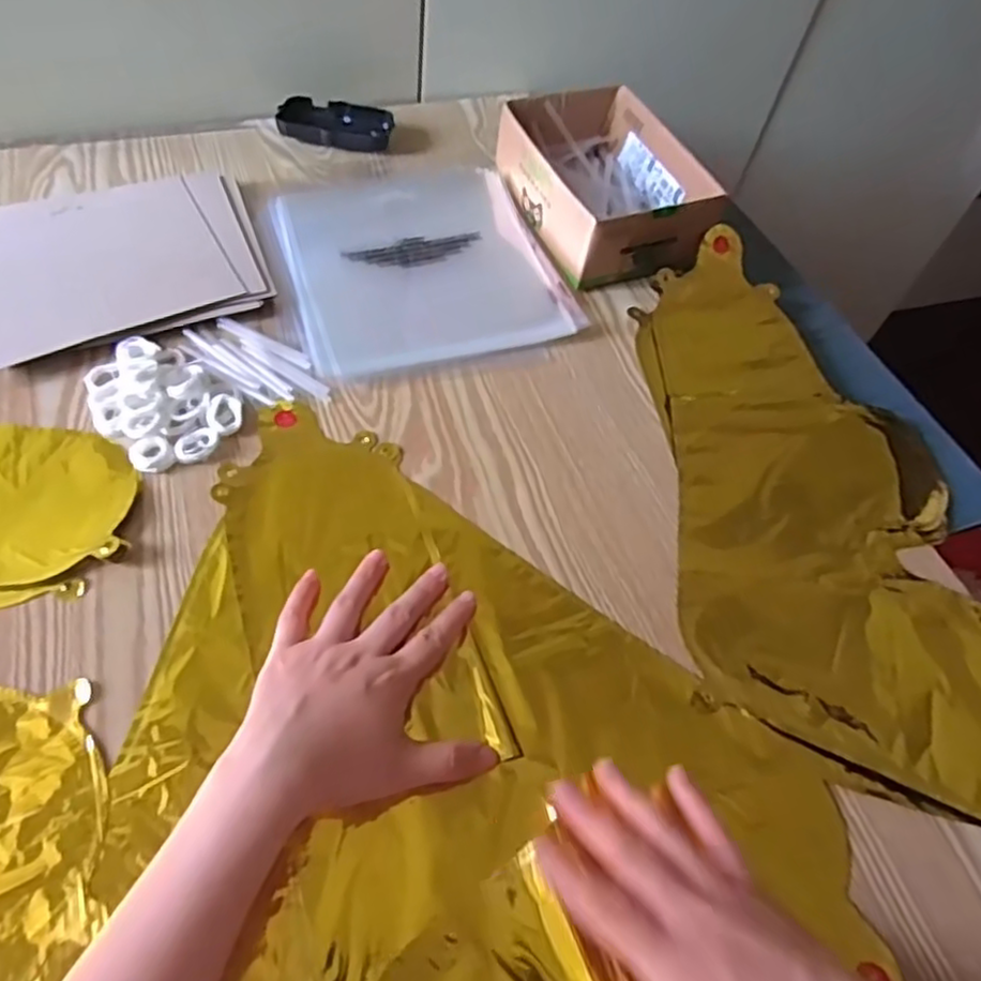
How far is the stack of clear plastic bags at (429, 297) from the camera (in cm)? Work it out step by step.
Edges: (302, 333), (568, 287)
Real size ~ 22.5 cm
Size in pixels = sqrt((568 - 302)**2 + (333 - 287)**2) = 270 px
Focal length ~ 740 px
Depth = focal length * real size / size in pixels = 740 * 22.5 / 270 = 61.7 cm
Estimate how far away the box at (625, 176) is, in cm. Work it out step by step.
Edges: (507, 187), (723, 187)
Real size ~ 18.7 cm
Size in pixels = 723 - 507 = 216 px
Depth = focal length * real size / size in pixels = 740 * 18.7 / 216 = 64.1 cm
